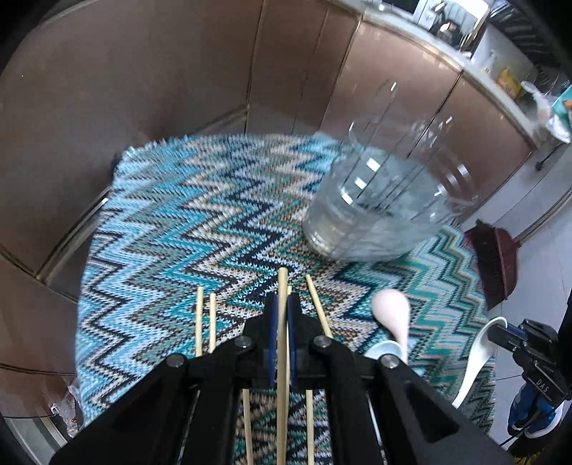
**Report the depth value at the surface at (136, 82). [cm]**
19.2

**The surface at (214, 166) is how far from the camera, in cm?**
27.3

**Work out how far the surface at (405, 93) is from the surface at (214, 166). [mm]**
867

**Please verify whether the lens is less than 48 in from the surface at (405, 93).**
Yep.

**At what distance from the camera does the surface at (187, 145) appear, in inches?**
11.2

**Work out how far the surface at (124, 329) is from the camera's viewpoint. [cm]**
16.1

